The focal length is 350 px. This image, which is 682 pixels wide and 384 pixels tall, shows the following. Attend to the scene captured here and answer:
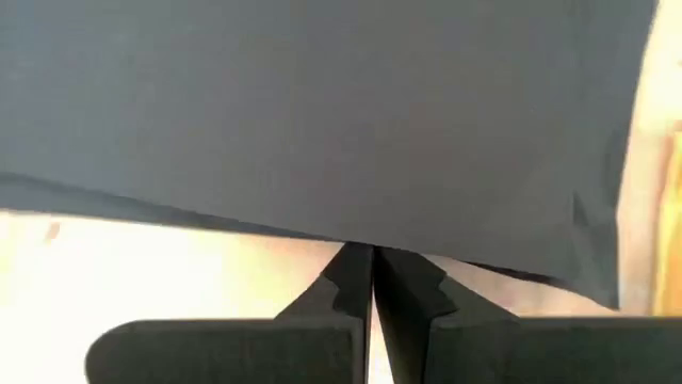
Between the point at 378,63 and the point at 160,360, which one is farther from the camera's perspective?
the point at 378,63

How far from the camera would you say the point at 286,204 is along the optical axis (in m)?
0.119

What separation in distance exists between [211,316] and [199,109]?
7.5cm

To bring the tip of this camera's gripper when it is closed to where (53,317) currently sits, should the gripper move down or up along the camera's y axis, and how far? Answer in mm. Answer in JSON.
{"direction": "down", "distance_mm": 32}

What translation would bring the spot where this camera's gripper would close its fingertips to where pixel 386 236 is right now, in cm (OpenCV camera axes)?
(0.4, -0.4, 0.3)

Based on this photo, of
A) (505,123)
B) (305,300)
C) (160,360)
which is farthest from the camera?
(505,123)

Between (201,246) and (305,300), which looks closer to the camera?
(305,300)

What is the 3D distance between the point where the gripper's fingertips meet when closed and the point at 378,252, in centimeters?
2.2

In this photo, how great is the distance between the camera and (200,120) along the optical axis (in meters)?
0.124

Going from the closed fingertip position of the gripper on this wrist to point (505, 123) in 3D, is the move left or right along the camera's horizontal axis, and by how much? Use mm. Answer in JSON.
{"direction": "right", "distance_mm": 40}

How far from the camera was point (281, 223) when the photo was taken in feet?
0.392

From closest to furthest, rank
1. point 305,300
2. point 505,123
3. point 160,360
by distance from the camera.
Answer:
point 160,360 → point 305,300 → point 505,123

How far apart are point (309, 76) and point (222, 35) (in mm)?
36

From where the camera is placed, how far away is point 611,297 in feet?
0.333

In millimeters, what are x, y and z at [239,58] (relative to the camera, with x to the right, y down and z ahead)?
(-36, -47, 122)

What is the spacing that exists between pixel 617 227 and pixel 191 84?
0.481 feet

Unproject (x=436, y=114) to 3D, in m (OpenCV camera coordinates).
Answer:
(0.030, -0.025, 0.110)

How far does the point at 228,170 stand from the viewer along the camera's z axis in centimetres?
12.3

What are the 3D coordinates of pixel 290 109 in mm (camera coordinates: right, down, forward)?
(-17, -28, 119)

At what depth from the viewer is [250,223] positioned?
0.122m

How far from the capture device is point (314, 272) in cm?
11.8

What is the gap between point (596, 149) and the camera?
10.2cm

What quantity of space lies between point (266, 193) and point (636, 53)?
0.398 ft

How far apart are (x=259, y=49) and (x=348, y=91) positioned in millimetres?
36

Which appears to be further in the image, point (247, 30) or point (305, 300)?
point (247, 30)

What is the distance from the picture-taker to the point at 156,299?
0.129 meters
